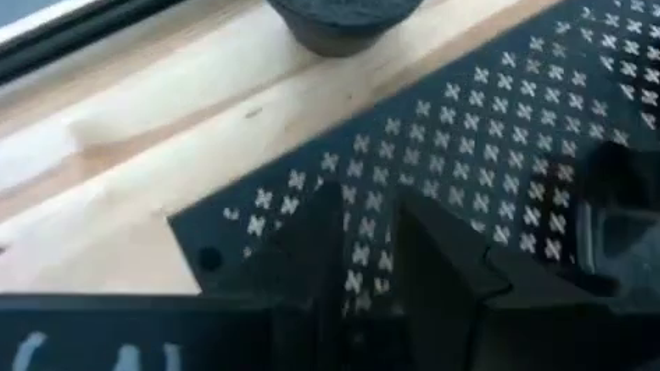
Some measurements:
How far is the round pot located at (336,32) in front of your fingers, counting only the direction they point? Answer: 17.2 centimetres.
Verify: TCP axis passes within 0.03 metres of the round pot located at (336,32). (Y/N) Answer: Y.
